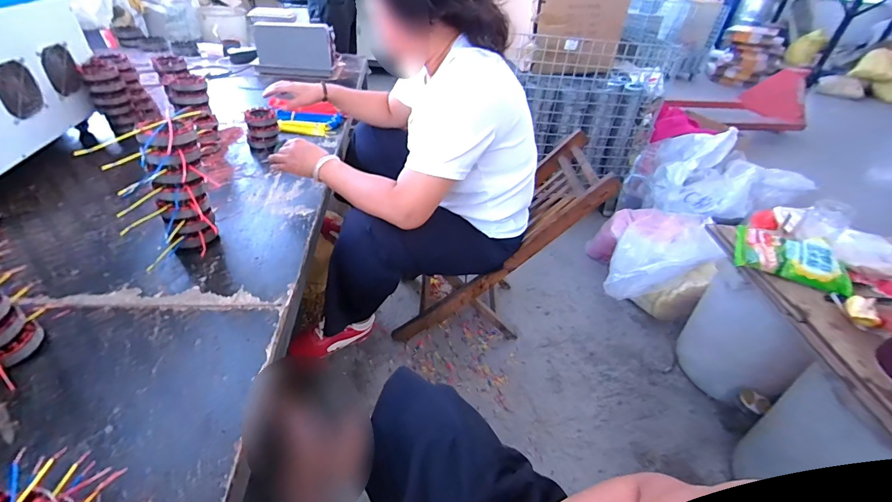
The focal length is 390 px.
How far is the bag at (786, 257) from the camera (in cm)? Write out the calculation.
Edge pixels: (734, 241), (849, 275)
Actual size ≈ 28.9 cm
Size in pixels = √((849 − 734)² + (275 − 241)²) = 120 px
Depth = focal length × actual size / size in pixels = 390 × 28.9 / 120 = 93.9 cm
